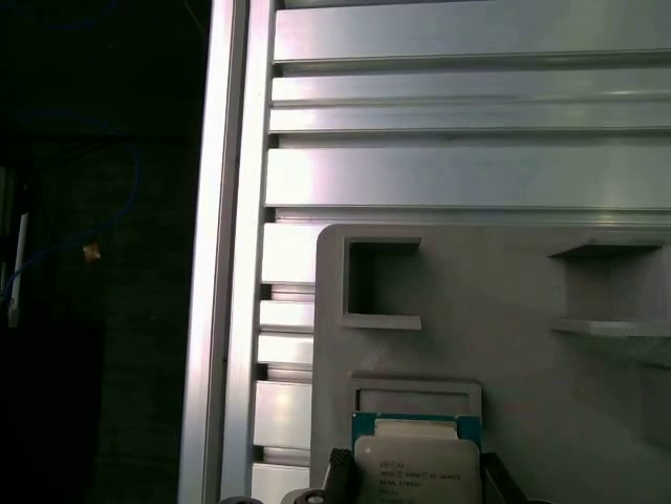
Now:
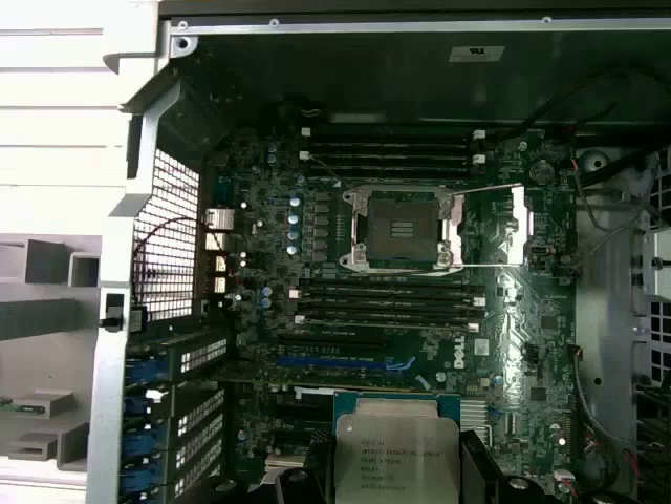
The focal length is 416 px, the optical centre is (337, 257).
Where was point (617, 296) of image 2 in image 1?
out of view
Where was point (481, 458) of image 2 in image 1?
on the gripper
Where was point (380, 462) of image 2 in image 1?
moved
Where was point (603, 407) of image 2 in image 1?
out of view
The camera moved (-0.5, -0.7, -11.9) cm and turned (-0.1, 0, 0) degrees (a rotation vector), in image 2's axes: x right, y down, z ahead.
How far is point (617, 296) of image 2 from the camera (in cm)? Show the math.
Match in image 1: out of view, so can't triangulate
Depth ≈ 34.7 cm
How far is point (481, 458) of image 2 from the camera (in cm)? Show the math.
Match in image 1: it moves with the camera, so can't triangulate
Depth ≈ 12.0 cm
